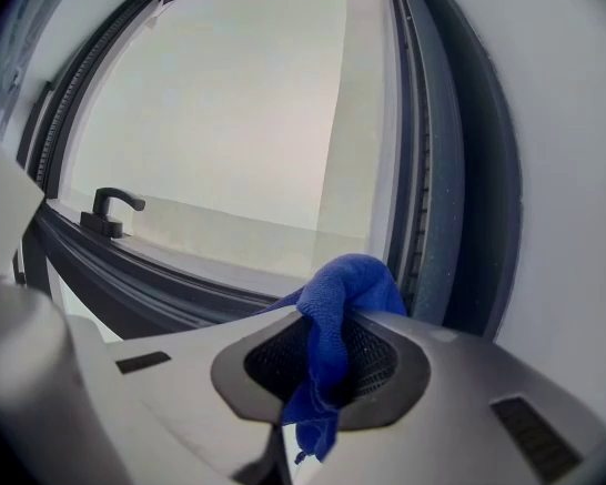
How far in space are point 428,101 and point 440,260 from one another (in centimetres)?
11.6

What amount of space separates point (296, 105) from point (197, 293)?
22.0cm

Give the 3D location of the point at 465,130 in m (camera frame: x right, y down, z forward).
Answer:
(0.117, -0.080, 0.072)

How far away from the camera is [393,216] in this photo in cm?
12.1

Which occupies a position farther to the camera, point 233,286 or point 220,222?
point 220,222

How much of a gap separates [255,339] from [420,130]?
6.73 inches

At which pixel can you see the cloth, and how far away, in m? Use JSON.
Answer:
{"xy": [336, 312], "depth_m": 0.088}

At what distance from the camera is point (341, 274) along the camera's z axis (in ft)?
0.32

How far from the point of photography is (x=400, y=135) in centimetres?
11.5

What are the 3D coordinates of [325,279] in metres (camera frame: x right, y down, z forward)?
(0.013, 0.021, 0.096)

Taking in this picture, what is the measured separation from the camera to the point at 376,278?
0.10 metres

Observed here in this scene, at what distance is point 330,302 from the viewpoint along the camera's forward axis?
88 millimetres

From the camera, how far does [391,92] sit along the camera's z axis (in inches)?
4.97

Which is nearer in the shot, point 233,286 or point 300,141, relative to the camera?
point 233,286

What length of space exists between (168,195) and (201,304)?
152 millimetres

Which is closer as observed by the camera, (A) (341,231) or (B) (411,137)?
(B) (411,137)

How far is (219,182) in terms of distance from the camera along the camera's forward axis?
17.6 cm

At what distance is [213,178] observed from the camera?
17.6 centimetres
